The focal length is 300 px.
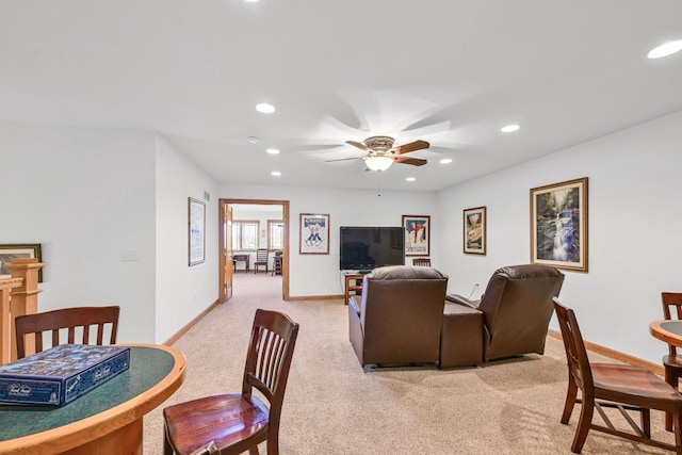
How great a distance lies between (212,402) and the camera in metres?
1.51

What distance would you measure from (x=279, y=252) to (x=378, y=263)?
5.32 m

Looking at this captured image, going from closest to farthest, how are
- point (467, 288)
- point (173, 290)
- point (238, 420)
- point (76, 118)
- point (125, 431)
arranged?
point (125, 431) < point (238, 420) < point (76, 118) < point (173, 290) < point (467, 288)

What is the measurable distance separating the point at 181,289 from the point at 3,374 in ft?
10.5

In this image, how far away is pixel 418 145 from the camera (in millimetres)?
2955

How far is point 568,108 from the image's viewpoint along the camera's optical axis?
2.65 meters

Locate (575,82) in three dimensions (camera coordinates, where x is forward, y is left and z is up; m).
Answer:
(2.22, -1.73, 1.07)

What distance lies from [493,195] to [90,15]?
211 inches

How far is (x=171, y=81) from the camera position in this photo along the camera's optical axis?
220 cm

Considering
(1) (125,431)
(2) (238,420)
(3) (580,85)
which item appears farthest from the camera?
(3) (580,85)

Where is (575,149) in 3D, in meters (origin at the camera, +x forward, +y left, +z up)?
(3.68, -2.87, 0.95)

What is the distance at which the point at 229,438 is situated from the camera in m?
1.24

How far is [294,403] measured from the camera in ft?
7.81

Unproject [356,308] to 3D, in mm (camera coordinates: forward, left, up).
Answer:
(3201, -164, -861)

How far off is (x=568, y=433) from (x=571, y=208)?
2.70m

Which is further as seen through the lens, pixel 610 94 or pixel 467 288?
pixel 467 288

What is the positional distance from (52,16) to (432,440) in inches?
128

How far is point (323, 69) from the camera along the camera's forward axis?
205 cm

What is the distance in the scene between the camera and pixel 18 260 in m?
1.99

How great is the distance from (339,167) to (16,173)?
3.62 m

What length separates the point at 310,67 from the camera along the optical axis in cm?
203

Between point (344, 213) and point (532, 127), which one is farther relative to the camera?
point (344, 213)
